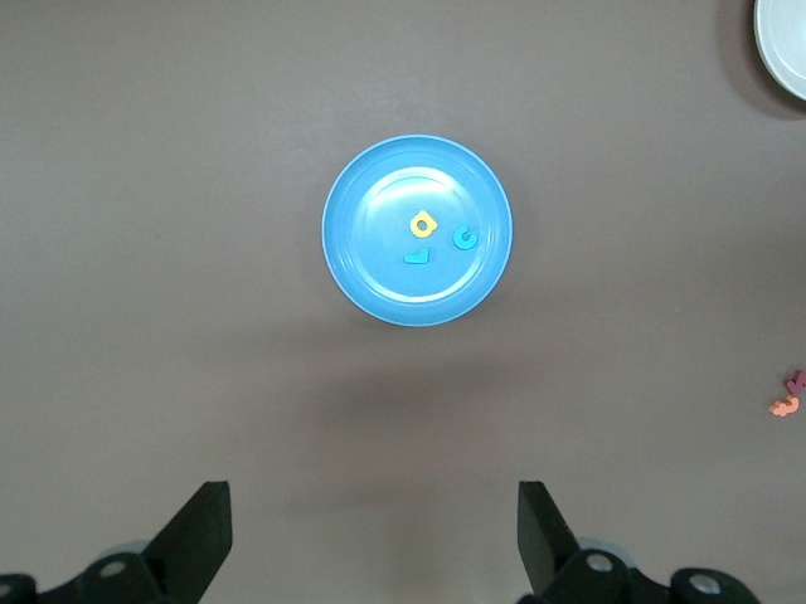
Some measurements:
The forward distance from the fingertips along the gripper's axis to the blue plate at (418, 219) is 37 centimeters.
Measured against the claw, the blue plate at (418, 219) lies right.
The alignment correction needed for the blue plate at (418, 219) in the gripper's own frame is 2 centimeters right and 12 centimeters up.
